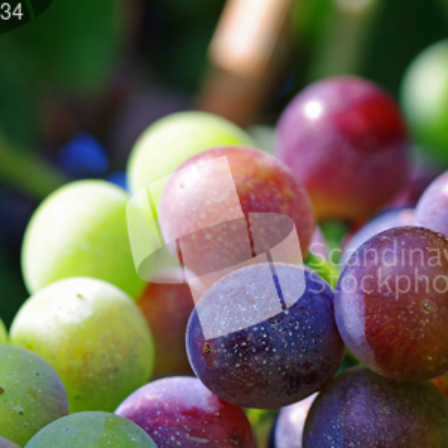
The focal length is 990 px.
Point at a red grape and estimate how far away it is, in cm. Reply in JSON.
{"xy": [411, 304], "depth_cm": 9.4}
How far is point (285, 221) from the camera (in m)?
0.109
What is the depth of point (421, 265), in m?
0.094
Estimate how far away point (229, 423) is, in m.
0.102
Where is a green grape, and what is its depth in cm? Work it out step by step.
Pixel: (87, 340)
Opposite edges: (35, 294), (141, 385)
Size in the image = √((141 − 35)² + (385 − 294)²) = 140 px
Actual size ≈ 1.5 cm
Distance from the camera = focal length × actual size / size in the image = 990 × 1.5 / 140 = 10.6 cm
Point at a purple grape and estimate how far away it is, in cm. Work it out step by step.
Pixel: (265, 337)
Opposite edges: (191, 363), (333, 313)
Size in the image = √((333 − 191)² + (363 − 313)²) = 151 px
Actual size ≈ 1.5 cm
Distance from the camera = focal length × actual size / size in the image = 990 × 1.5 / 151 = 9.8 cm
